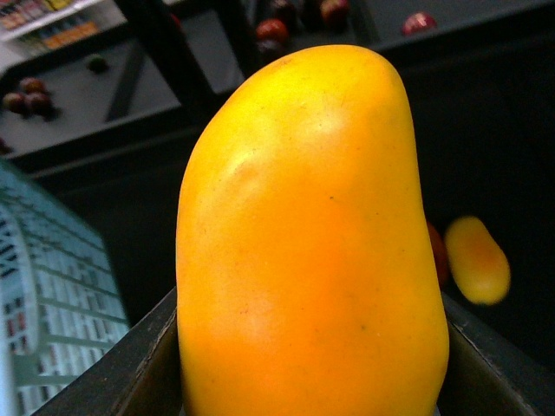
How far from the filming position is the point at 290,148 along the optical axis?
0.066m

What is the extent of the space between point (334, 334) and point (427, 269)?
0.026 m

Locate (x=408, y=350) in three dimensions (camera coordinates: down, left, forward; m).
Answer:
(0.026, -0.024, 0.064)

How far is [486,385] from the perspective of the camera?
0.068 meters

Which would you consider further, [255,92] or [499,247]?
[499,247]

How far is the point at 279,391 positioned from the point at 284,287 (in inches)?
0.72

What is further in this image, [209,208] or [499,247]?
[499,247]

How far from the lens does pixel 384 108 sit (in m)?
0.071

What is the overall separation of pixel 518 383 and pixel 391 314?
0.083 feet

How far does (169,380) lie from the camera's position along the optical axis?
7.6cm

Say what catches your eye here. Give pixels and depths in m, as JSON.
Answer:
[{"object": "mango", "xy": [304, 251], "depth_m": 0.063}]

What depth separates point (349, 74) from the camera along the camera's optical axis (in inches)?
2.83

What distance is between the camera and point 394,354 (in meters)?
0.063

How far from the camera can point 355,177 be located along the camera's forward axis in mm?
65

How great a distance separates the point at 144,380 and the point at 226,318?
19mm

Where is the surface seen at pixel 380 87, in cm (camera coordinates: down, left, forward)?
(-2.6, -2.2, 7.2)

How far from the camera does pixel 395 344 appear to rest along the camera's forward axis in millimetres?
63

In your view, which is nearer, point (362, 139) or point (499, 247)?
point (362, 139)
